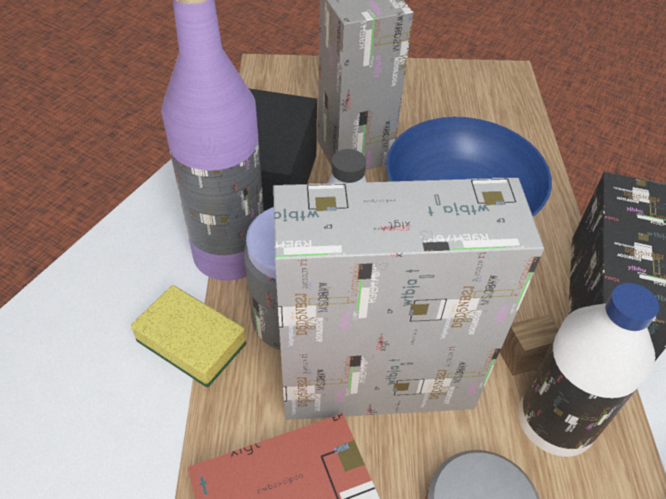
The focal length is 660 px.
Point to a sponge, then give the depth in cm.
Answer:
[189,335], 57.8 cm

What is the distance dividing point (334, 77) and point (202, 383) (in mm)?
328

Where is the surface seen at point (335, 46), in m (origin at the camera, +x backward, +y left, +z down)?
(-0.640, -0.002, -0.199)

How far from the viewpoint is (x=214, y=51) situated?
1.584 feet

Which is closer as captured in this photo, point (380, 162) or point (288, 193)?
point (288, 193)

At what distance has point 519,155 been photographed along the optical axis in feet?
2.415

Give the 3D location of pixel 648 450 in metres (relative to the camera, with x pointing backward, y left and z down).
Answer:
(-0.551, -0.265, 0.169)

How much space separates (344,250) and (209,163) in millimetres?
186

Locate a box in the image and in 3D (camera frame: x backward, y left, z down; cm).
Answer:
[397,292], at (-42.6, -4.2, 2.8)

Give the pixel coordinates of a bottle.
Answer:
[590,372]

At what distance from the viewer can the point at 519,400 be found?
0.577 meters

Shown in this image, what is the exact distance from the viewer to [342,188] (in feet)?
1.409

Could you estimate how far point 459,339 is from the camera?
0.478m

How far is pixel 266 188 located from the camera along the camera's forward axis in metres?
0.652

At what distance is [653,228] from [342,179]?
278mm

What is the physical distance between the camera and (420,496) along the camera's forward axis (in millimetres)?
521

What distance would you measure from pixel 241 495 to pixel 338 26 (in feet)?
1.381

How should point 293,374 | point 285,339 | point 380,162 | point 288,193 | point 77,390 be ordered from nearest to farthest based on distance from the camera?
point 288,193 < point 285,339 < point 293,374 < point 77,390 < point 380,162

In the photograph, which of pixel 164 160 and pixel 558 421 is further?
pixel 164 160

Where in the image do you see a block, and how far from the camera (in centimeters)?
(528,343), 56.3 centimeters

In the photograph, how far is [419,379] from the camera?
0.520m
